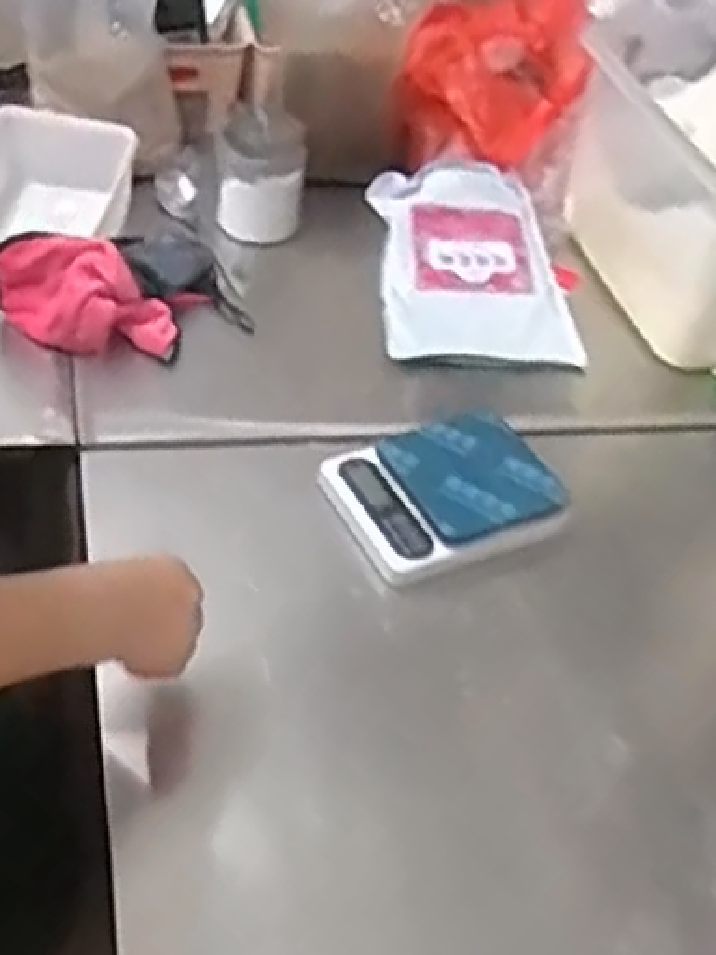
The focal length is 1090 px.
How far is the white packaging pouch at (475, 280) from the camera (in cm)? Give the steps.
Opposite edges: (384, 340), (582, 342)
True span ≈ 19.8 cm
Span in the image = √((582 - 384)² + (342 - 340)²) = 198 px
Depth = focal length · true span / span in the image = 1090 · 19.8 / 198 = 109.0 cm
